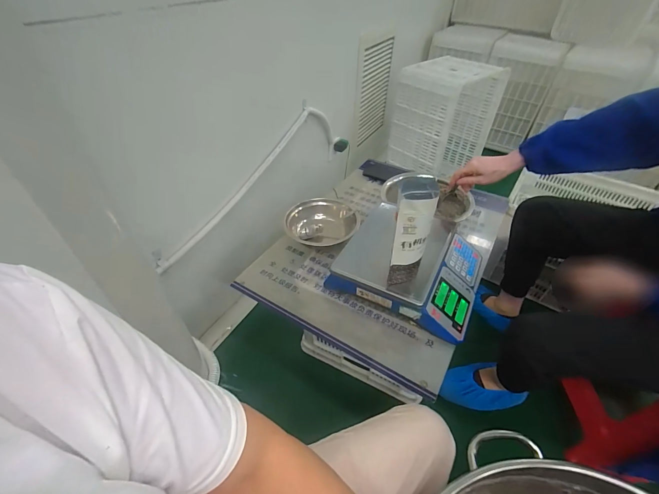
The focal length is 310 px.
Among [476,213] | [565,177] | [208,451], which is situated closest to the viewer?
[208,451]

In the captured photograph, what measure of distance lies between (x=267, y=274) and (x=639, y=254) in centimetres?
91.8

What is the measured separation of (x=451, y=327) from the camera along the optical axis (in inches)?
26.54

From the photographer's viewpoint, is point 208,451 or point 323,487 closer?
point 208,451

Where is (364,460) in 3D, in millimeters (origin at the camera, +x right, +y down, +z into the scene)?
(53, 319, 466)

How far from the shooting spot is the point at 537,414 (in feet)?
3.042

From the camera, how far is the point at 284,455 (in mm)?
314

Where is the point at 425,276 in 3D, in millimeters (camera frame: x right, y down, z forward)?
(224, 69, 728)

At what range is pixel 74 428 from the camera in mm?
156

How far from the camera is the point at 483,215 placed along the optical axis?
1.029 meters

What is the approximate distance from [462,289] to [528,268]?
393 millimetres

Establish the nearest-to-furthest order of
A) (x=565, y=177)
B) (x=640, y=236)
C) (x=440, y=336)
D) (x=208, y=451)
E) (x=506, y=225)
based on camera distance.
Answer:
(x=208, y=451), (x=440, y=336), (x=640, y=236), (x=506, y=225), (x=565, y=177)

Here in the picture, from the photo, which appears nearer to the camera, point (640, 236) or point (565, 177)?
point (640, 236)

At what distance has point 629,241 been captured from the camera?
2.497ft

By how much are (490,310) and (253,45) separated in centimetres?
110.8

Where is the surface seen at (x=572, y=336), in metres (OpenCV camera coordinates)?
(0.494, 0.182, 0.634)

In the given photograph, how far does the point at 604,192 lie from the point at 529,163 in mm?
845

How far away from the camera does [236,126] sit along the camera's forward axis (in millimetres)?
615

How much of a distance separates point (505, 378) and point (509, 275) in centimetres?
36.1

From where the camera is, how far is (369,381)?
0.982 meters

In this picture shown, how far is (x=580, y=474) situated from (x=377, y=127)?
161.9cm

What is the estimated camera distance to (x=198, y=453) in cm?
22.8

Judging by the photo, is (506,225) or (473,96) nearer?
(506,225)
